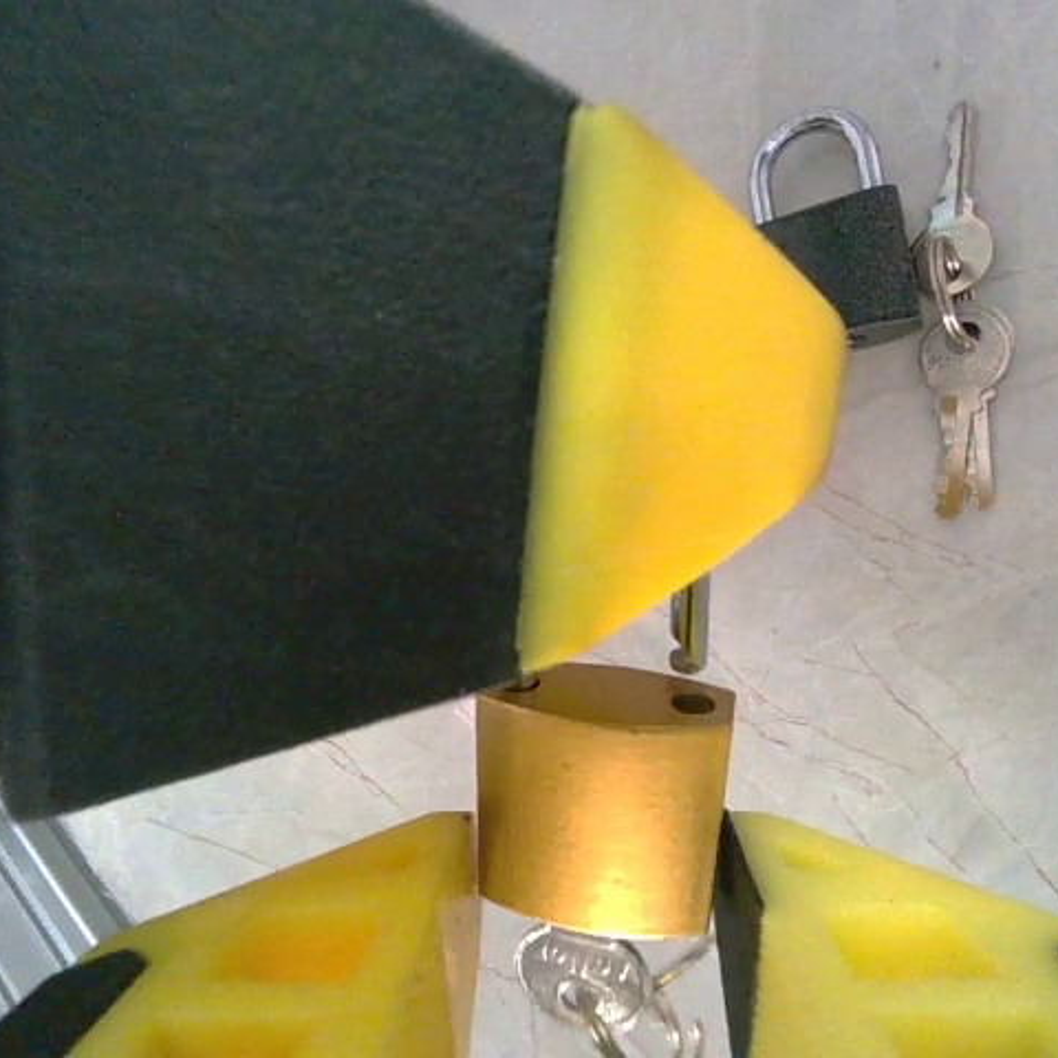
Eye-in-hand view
Please determine how far apart the brass padlock at column 605, row 759 and the silver key at column 962, row 375 are. Say it as you would aloud. Twelve centimetres
Before I do anything, I need to know how wide the brass padlock at column 605, row 759 is. Say it as you would aloud. Two centimetres
Along the viewing direction, how far away is the dark padlock at column 845, row 243? Say it as you would aloud. Seventeen centimetres
How far off is the brass padlock at column 605, row 759 from whoever took this picture? Say it as you would aloud. Eight centimetres
At what distance from the camera does the silver key at column 962, row 375 appear? Say it as you would aloud. Sixteen centimetres
